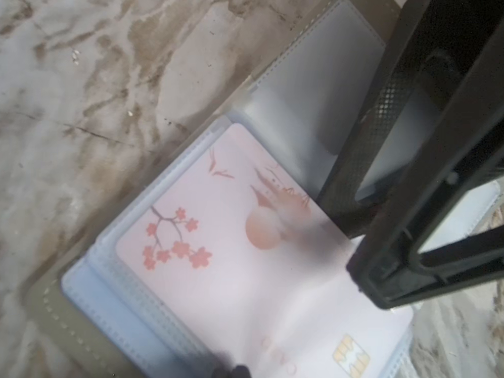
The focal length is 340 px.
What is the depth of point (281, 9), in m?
0.169
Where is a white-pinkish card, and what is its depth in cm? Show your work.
Location: (234, 248)
Endpoints: (216, 353), (342, 233)
Size in the image = sqrt((342 - 216)^2 + (353 - 233)^2) = 174 px
Real size: about 5.2 cm
Distance from the camera = focal length * real size / size in the image = 340 * 5.2 / 174 = 10.2 cm
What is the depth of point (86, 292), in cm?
9.0
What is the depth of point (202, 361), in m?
0.091
